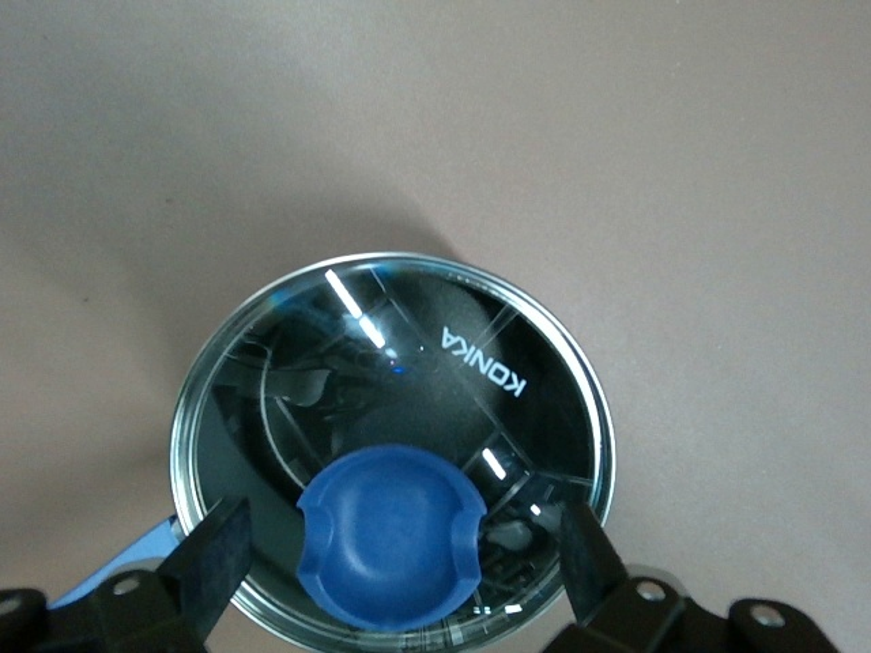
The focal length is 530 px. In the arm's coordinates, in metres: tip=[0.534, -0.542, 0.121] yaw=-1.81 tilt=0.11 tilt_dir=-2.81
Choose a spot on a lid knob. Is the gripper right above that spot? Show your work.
Lid knob: at (391, 533)
Going straight down, the gripper lands at: (406, 531)
Error right in the image ≈ -0.005 m
Error up in the image ≈ 0.002 m
Image right, in the arm's axes = (cos(yaw), sin(yaw)) = (cos(-1.81), sin(-1.81)) = (-0.237, -0.972)
Image up, in the arm's axes = (-sin(yaw), cos(yaw)) = (0.972, -0.237)
Move = error right * image right + error up * image up = -0.005 * (-0.237, -0.972) + 0.002 * (0.972, -0.237) = (0.003, 0.004) m
New position = tip + move = (0.534, -0.542) + (0.003, 0.004) = (0.537, -0.538) m
Distance to move = sqrt(0.003^2 + 0.004^2) = 0.005 m
Lined up (within 0.02 m)? 0.005 < 0.02, so yes
